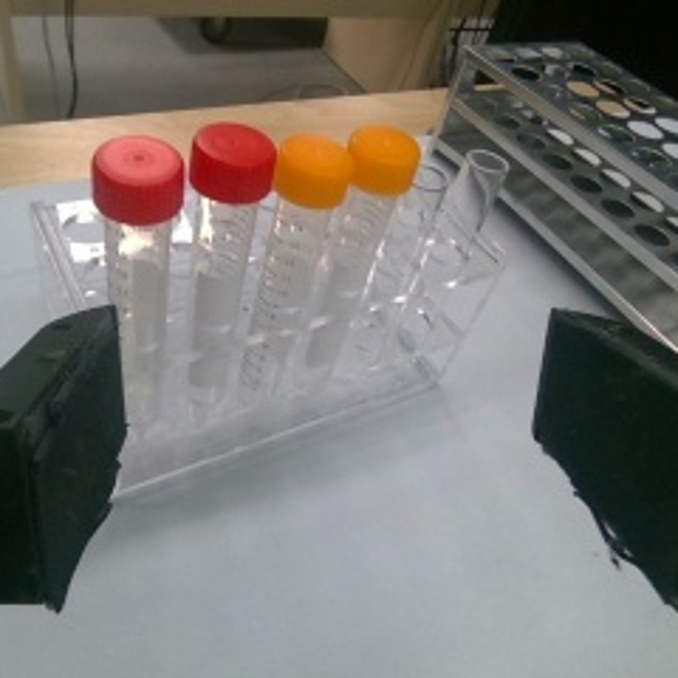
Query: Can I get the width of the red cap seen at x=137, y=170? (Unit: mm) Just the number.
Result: 19
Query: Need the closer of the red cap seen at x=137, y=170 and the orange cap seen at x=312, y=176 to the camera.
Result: red cap
